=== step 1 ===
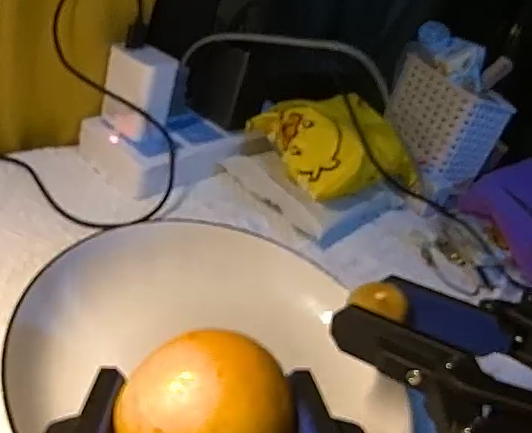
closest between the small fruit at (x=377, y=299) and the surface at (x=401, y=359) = The surface at (x=401, y=359).
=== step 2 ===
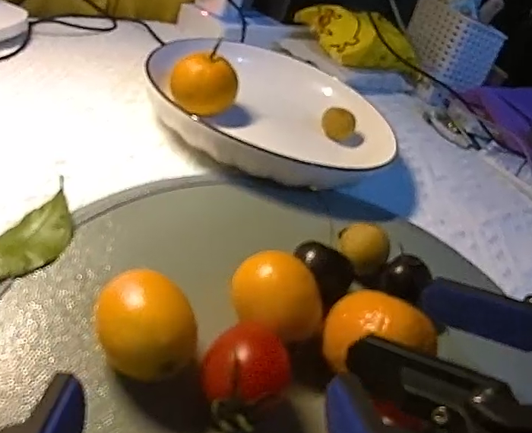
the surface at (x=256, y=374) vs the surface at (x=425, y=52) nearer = The surface at (x=256, y=374).
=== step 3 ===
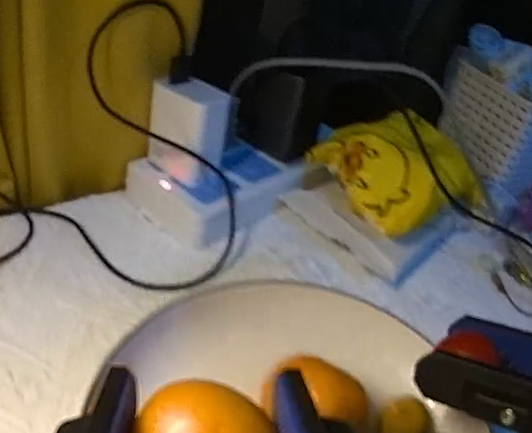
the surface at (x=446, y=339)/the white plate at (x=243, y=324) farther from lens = The white plate at (x=243, y=324).
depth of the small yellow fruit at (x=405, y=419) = 0.182 m.
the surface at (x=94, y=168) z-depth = 0.289 m.
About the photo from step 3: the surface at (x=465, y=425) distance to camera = 0.189 m.
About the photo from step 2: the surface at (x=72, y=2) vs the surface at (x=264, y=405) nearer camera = The surface at (x=264, y=405).
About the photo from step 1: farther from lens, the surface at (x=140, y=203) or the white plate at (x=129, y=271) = The surface at (x=140, y=203).
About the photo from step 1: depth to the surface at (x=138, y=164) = 0.285 m.
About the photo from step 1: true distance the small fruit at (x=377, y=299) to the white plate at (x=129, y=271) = 0.120 m.
